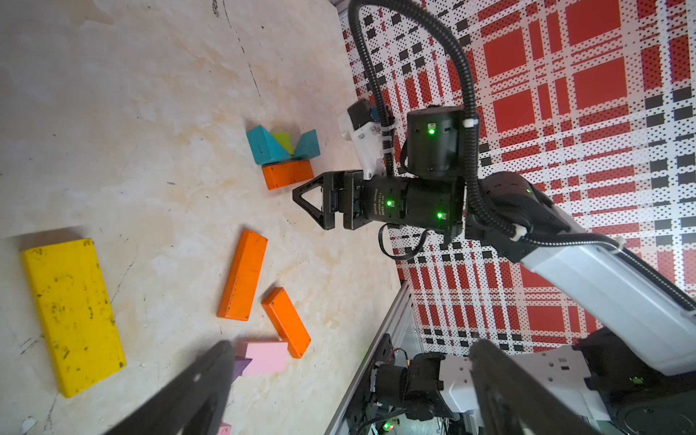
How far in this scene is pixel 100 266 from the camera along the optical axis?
178 millimetres

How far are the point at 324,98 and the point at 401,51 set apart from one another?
0.259m

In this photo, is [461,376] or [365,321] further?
[365,321]

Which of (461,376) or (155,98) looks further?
(461,376)

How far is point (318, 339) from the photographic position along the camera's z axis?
0.368 meters

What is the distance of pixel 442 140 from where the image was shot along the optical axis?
231 millimetres

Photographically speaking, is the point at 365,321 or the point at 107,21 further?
the point at 365,321

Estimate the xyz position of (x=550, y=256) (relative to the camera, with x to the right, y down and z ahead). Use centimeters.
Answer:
(18.8, 3.7, 23.1)

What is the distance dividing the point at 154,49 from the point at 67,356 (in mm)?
241

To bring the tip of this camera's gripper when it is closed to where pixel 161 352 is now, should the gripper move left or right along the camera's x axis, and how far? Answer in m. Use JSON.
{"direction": "left", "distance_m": 0.157}

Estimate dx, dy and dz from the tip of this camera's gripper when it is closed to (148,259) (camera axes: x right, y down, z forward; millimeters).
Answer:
(-168, -16, 108)

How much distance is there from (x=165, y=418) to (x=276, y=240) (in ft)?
0.879

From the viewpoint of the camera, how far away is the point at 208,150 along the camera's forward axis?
10.27 inches

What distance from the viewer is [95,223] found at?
0.179 meters

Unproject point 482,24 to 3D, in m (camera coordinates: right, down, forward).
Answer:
(0.276, -0.377, 0.516)

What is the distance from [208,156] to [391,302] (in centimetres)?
51.8

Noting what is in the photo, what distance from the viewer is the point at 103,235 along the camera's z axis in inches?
7.15

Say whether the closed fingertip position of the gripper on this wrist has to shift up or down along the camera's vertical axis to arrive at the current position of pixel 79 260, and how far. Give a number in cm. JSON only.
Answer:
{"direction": "up", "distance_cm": 2.3}

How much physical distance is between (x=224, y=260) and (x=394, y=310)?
468 mm

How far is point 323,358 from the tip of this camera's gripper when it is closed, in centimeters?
31.9

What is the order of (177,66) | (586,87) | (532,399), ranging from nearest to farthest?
(532,399) → (177,66) → (586,87)

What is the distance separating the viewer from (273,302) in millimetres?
292

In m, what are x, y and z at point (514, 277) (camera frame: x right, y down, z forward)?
(0.399, 0.143, 0.599)

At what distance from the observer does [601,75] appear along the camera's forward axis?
0.454 m

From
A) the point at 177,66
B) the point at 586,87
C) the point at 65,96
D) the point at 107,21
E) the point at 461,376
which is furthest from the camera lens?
the point at 586,87

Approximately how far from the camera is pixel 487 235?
239 mm

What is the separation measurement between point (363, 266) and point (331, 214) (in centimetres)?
25.0
